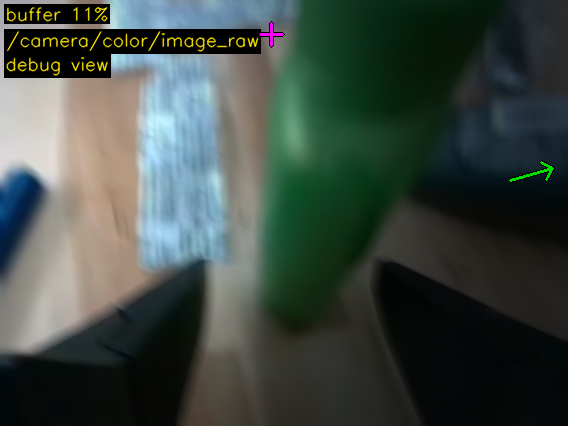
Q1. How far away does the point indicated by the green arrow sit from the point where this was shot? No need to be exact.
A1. 0.11 m

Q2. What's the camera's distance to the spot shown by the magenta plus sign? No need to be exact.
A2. 0.18 m

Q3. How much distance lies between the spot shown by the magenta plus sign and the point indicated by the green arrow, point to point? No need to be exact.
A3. 0.13 m

